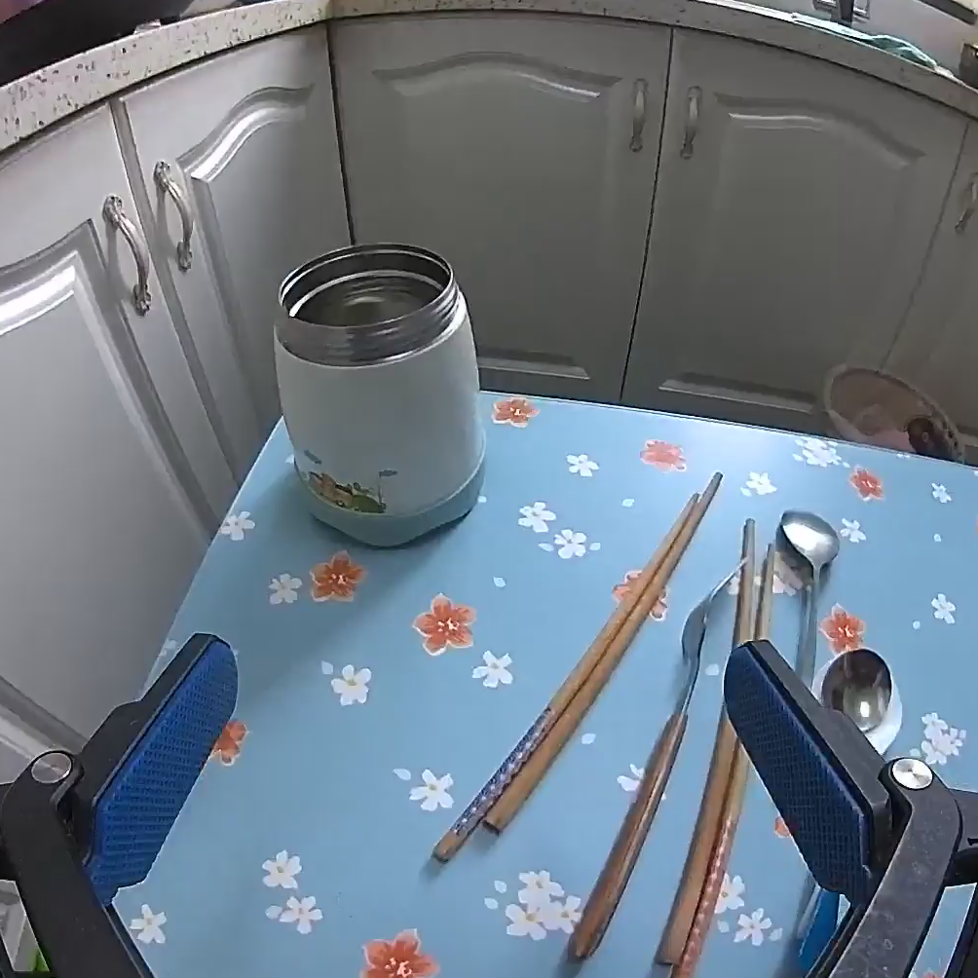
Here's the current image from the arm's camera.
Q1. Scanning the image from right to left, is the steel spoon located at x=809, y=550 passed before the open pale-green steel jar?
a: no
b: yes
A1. b

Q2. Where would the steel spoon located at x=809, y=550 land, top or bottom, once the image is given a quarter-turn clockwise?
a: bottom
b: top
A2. a

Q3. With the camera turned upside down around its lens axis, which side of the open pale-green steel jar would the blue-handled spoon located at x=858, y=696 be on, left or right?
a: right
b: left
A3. b

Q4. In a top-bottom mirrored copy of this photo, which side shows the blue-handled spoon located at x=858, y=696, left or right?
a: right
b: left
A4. a

